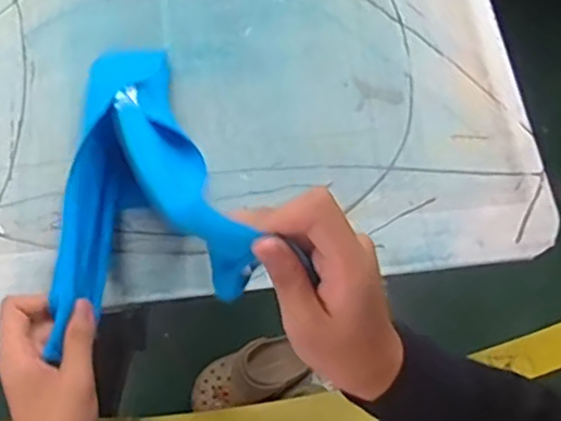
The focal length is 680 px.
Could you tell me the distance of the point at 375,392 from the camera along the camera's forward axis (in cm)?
38.7

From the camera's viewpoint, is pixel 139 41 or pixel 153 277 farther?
pixel 139 41

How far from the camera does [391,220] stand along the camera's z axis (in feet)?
1.869

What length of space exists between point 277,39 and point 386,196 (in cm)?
18.2

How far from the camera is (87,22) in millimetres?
644

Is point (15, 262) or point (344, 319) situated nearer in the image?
point (344, 319)

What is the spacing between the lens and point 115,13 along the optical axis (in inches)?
25.68

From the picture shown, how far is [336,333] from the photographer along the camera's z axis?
1.167 feet

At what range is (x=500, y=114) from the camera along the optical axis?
0.621 metres

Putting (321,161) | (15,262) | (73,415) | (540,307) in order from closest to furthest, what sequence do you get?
(73,415) → (15,262) → (321,161) → (540,307)

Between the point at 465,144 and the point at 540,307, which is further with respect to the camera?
the point at 540,307

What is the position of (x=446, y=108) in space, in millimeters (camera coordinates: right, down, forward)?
(143, -88, 611)

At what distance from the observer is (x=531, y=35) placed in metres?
1.655

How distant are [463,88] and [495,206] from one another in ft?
0.377

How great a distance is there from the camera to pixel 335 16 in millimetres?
659

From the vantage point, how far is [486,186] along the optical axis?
23.13 inches

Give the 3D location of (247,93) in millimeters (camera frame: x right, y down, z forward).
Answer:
(-30, -103, 610)

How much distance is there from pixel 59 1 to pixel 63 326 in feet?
1.169

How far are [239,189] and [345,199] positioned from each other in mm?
89

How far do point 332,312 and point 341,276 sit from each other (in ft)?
0.069

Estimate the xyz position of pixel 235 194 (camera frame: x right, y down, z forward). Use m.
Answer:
(-0.038, -0.013, 0.566)

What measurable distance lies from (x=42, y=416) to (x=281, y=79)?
0.354m

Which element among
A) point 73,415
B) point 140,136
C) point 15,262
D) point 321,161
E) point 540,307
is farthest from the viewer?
point 540,307
